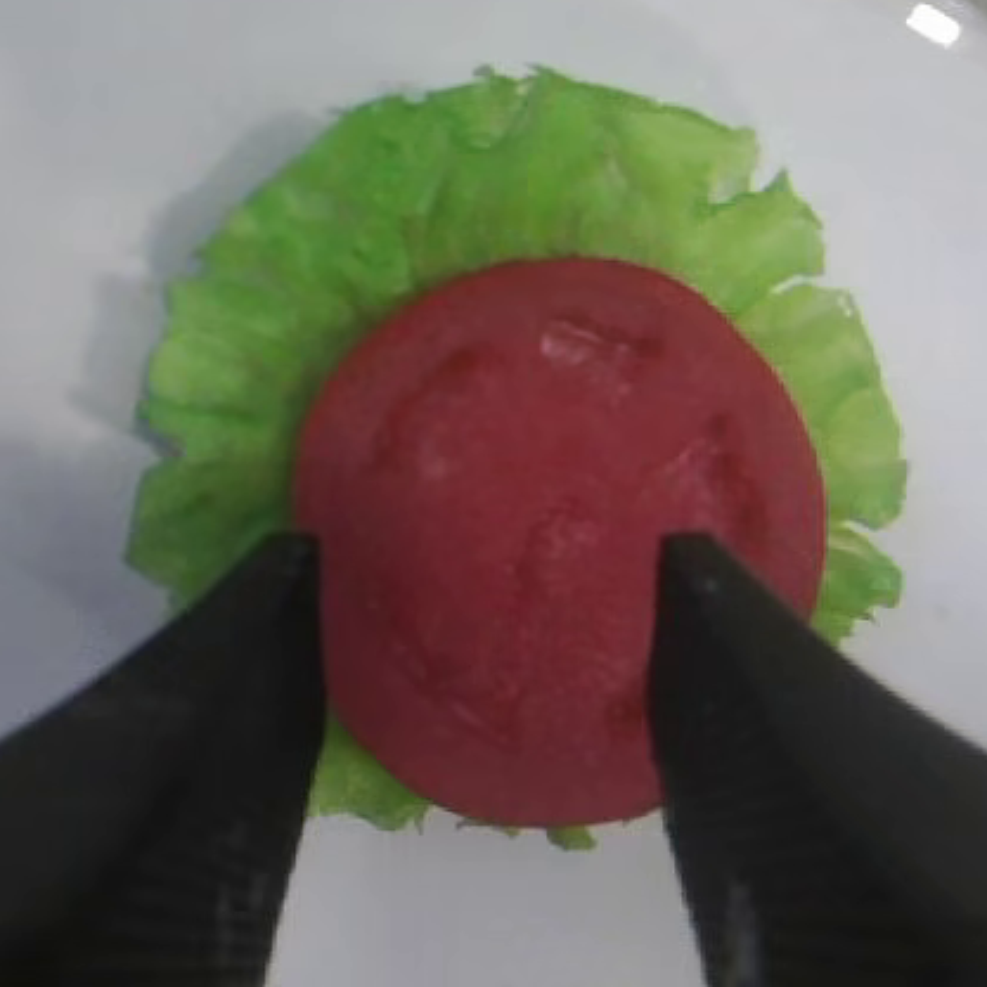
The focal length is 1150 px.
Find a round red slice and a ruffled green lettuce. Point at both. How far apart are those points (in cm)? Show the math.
Round red slice: pixel (550, 417), depth ≈ 15.2 cm
Ruffled green lettuce: pixel (434, 188), depth ≈ 17.1 cm
Gap across the image ≈ 3.7 cm
Depth gap = 17.1 - 15.2 = 1.9 cm
Straight-line distance = √(gap across the image² + depth gap²) = √(3.7² + 1.9²) = 4.2 cm
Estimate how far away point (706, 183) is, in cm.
17.5
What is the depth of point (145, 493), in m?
0.172
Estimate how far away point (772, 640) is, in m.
0.093
